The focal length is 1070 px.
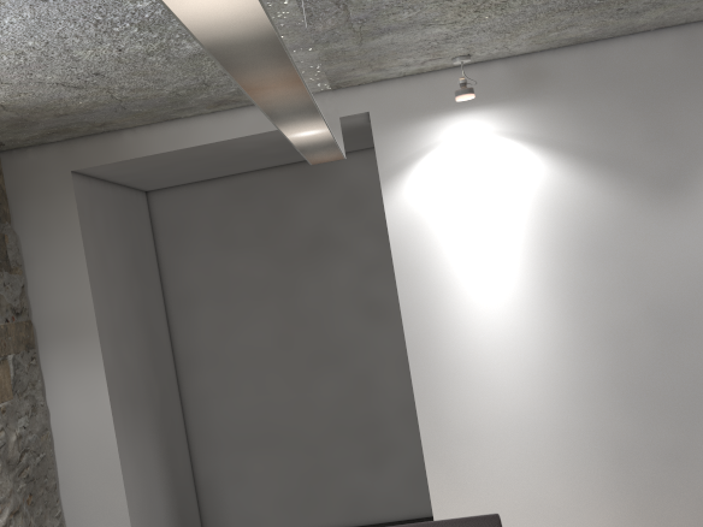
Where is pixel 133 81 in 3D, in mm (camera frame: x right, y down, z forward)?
(-738, -616, 3595)

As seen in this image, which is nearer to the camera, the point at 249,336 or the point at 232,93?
the point at 232,93

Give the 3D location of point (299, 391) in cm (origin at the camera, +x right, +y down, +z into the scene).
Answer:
(-29, 71, 585)

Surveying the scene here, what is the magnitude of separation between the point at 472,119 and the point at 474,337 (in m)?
0.89

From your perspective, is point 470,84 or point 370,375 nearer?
point 470,84

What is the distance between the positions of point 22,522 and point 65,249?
1.19 metres

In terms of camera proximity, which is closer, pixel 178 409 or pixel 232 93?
pixel 232 93

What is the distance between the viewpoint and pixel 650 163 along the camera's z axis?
4415 mm

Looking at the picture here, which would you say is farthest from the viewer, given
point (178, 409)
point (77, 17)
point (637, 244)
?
point (178, 409)

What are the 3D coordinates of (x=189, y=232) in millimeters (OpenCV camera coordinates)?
(-896, -171, 5875)

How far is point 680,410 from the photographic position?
4411 mm

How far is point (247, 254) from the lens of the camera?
5863mm

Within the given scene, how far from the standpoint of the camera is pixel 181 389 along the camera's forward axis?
588 centimetres

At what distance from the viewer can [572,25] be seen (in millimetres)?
4034

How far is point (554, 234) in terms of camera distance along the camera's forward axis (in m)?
4.43

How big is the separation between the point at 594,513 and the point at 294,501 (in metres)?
1.96

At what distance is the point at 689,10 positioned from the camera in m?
4.13

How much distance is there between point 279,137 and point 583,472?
1.92 metres

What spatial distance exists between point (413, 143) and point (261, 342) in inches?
72.3

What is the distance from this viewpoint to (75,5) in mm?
2601

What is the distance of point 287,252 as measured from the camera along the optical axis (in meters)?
5.85

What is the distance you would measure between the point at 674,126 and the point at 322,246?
2080 millimetres

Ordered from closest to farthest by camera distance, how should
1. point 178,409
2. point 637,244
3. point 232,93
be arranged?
point 232,93 → point 637,244 → point 178,409
